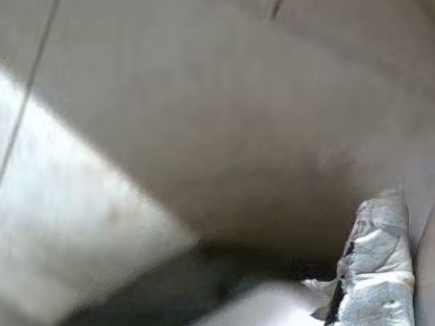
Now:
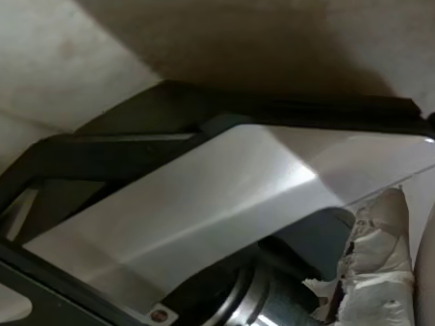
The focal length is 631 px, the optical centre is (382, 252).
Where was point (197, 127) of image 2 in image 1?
[225, 287]
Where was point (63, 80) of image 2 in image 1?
[108, 242]
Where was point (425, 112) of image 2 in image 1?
out of view
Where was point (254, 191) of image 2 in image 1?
out of view
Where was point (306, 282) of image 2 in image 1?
out of view
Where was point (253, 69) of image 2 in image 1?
[284, 225]
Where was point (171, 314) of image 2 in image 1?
out of view
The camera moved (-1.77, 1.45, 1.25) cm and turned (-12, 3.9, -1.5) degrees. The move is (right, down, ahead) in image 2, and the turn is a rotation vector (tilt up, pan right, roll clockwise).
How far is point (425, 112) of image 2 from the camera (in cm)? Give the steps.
Match in image 1: out of view, so can't triangulate
Depth ≈ 74.0 cm
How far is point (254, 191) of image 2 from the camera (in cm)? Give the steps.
Match in image 1: out of view, so can't triangulate
Depth ≈ 44.8 cm
